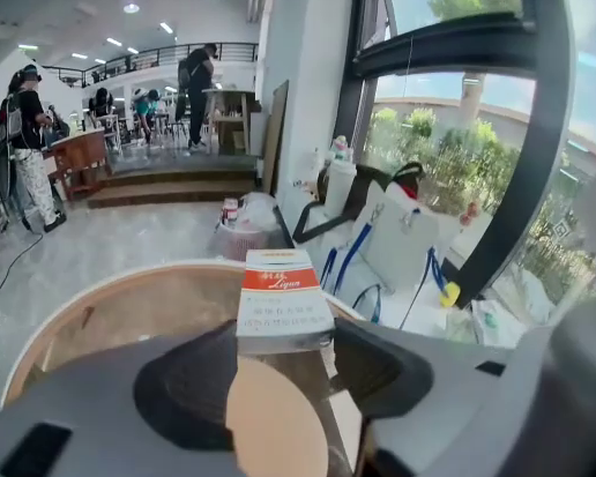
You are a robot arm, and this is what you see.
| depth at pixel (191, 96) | 161.5 centimetres |
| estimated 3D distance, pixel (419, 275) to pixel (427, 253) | 4.6 centimetres |
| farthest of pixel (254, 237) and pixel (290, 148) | pixel (290, 148) |
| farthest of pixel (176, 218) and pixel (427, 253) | pixel (176, 218) |
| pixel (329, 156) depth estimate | 68.4 centimetres |
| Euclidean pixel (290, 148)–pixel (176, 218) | 99.4 centimetres |
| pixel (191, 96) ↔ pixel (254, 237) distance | 232.2 centimetres |
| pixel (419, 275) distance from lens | 30.5 centimetres |
